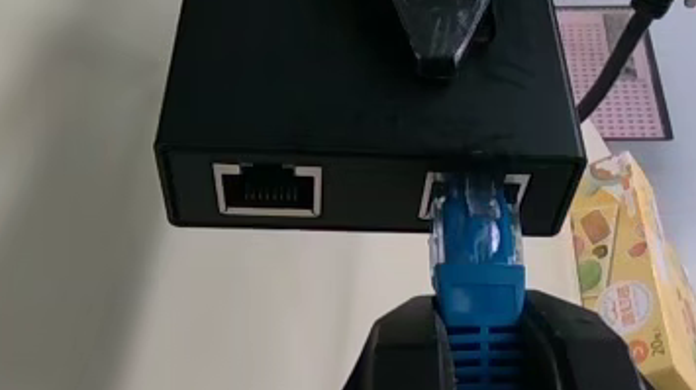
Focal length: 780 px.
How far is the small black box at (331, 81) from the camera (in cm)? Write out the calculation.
Real size ~ 5.4 cm
Endpoints: (169, 77), (567, 88)
Apparent size = sqrt((567 - 169)**2 + (88 - 77)**2) = 398 px
Distance from the camera = focal length * real size / apparent size = 780 * 5.4 / 398 = 10.6 cm
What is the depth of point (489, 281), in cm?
9.2
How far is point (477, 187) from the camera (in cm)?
10.0
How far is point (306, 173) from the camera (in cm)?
10.2
